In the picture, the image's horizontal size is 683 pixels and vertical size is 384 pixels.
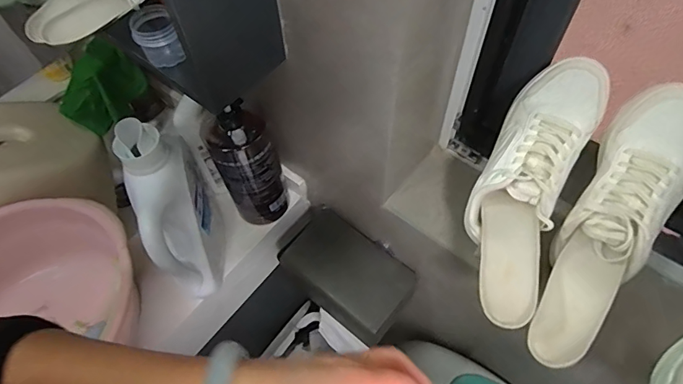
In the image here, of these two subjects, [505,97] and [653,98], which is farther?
[505,97]

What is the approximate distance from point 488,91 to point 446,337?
1.589 ft

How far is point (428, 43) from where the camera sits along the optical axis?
470 millimetres

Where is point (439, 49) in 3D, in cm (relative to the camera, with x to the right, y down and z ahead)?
(11.2, -16.2, 50.5)

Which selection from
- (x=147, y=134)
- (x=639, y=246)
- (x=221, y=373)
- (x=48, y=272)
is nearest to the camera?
(x=221, y=373)

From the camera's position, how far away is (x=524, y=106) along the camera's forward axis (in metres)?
0.546

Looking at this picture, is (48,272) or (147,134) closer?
(147,134)

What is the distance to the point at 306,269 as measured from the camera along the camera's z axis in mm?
773

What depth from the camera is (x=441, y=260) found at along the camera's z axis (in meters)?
0.665

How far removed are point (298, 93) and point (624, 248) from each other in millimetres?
431

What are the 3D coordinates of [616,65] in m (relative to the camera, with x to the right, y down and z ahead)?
(0.758, -0.349, 1.226)

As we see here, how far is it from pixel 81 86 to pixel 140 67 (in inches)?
4.65

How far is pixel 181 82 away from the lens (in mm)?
550

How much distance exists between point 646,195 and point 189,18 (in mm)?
620

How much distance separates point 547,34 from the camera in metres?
0.533

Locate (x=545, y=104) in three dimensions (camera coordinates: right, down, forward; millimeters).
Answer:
(242, -103, 527)

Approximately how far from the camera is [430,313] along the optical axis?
0.889 metres

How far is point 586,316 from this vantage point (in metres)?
0.487

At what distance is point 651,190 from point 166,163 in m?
0.575

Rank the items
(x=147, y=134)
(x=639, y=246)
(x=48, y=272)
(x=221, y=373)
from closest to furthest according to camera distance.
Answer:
(x=221, y=373)
(x=639, y=246)
(x=147, y=134)
(x=48, y=272)

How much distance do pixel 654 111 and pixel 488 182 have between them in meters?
0.187

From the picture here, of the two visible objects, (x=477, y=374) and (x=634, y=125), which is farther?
(x=477, y=374)

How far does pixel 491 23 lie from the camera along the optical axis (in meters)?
0.528
